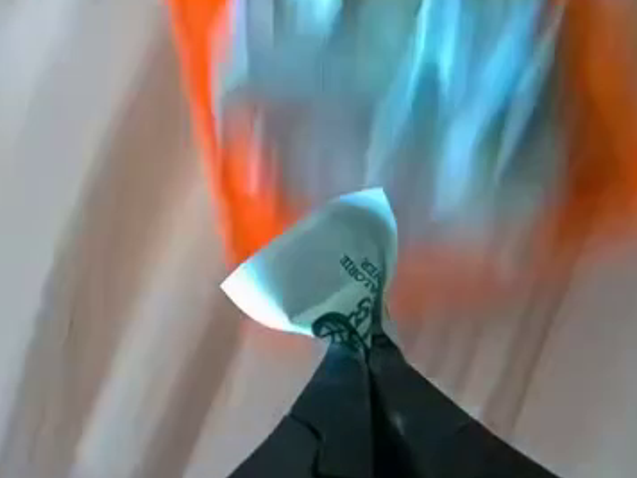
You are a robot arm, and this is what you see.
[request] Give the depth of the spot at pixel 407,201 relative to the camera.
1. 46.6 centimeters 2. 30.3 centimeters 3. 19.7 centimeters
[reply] 3.
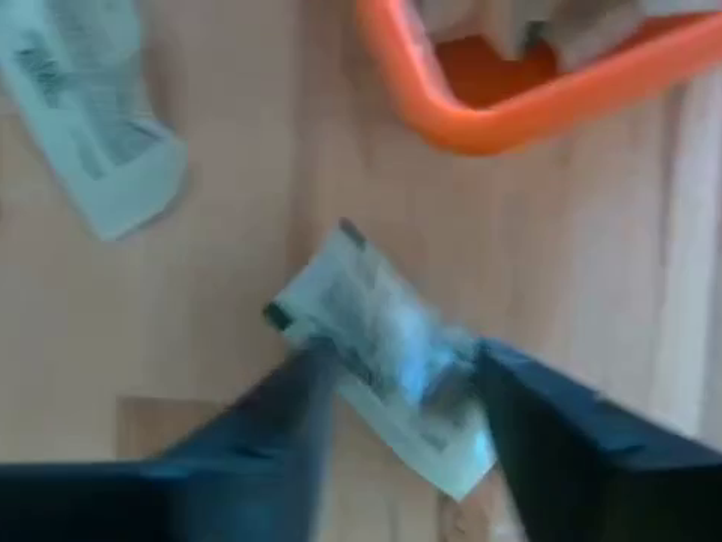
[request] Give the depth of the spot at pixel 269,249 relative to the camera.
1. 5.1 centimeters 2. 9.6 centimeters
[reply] 2.
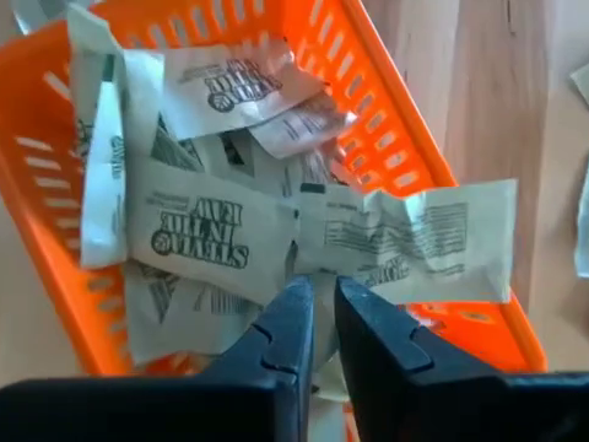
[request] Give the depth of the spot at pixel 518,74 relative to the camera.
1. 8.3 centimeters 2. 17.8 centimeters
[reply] 2.
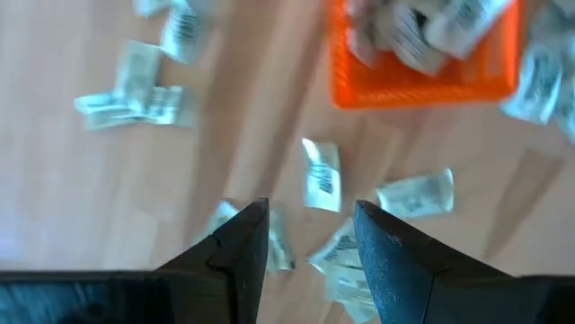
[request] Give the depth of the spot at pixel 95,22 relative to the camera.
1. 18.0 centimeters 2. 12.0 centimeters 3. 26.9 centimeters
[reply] 3.
